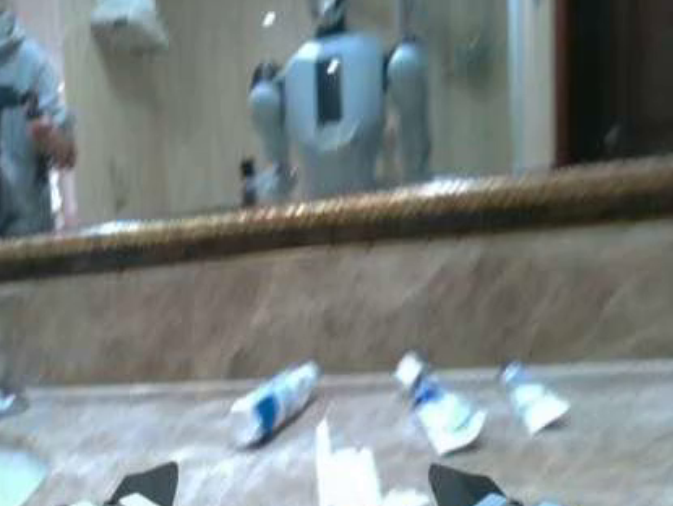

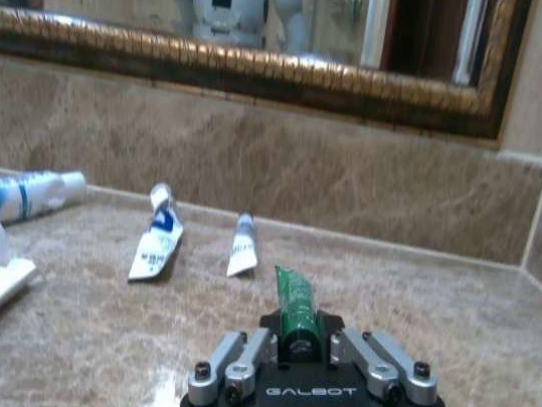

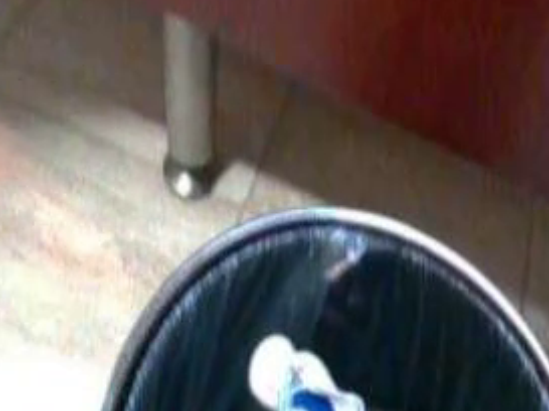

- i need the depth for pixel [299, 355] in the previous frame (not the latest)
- 0.6 ft
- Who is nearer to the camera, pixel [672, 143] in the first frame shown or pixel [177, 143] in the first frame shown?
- pixel [672, 143] in the first frame shown
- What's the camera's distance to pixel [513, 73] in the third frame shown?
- 1.5 ft
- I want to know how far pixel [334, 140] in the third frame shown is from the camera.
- 2.5 ft
